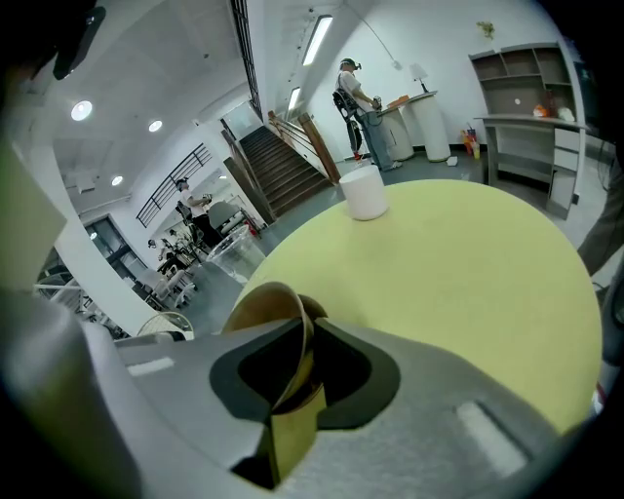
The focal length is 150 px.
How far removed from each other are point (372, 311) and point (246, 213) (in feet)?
8.77

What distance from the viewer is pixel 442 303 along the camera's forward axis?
116mm

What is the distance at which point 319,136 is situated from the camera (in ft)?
6.79

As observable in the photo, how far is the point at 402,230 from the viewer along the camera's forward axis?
22.6cm

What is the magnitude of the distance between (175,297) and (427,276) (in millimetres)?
3110

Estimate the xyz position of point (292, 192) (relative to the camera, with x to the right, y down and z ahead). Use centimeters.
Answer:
(-30.6, -102.6, 272.7)

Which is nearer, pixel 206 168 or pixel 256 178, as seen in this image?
pixel 256 178

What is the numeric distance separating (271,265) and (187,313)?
2269 millimetres

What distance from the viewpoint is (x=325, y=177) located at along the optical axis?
8.676 feet

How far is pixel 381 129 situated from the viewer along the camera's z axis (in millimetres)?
1540

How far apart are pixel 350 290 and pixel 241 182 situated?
8.223 feet

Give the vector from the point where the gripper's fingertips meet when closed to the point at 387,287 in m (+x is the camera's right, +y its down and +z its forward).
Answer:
(0.105, -0.002, 0.061)

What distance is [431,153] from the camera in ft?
4.03

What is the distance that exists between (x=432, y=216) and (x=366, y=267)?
152mm

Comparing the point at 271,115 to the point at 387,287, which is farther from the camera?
the point at 271,115

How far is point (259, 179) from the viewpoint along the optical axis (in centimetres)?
321.4

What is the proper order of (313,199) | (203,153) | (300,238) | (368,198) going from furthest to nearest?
(203,153), (313,199), (300,238), (368,198)

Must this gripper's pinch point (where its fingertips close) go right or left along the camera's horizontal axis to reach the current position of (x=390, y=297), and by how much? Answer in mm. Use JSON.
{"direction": "right", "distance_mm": 103}

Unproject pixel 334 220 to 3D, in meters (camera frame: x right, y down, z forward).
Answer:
(0.067, -0.065, 0.373)

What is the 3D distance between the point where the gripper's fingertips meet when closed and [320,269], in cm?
15.6

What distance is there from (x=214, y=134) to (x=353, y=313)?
3601mm

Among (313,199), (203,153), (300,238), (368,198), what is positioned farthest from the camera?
(203,153)

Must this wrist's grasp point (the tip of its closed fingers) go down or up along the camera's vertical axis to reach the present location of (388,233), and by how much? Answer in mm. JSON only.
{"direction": "up", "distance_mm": 75}

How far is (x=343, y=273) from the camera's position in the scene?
225 millimetres

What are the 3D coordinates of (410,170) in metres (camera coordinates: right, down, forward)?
(1.190, -0.885, 1.408)

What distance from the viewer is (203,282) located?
222.8 centimetres
